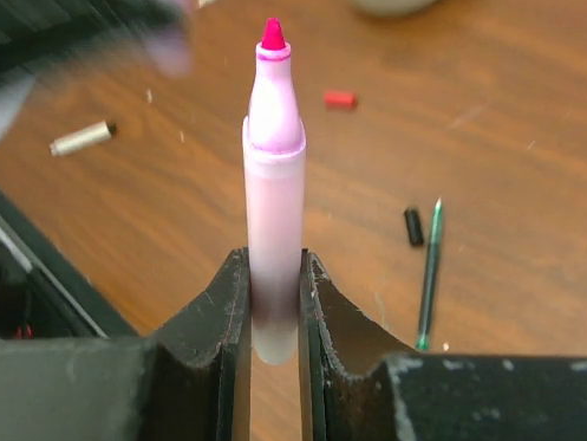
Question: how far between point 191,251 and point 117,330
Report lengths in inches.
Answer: Straight line: 4.6 inches.

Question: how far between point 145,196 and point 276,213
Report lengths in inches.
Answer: Straight line: 17.5 inches.

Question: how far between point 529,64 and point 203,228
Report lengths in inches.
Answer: Straight line: 13.3 inches.

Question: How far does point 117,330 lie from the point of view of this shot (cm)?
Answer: The camera is 48.3 centimetres from point 117,330.

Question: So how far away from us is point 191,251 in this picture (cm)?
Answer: Somewhere near 47.5 centimetres.

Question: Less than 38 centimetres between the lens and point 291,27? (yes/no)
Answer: no

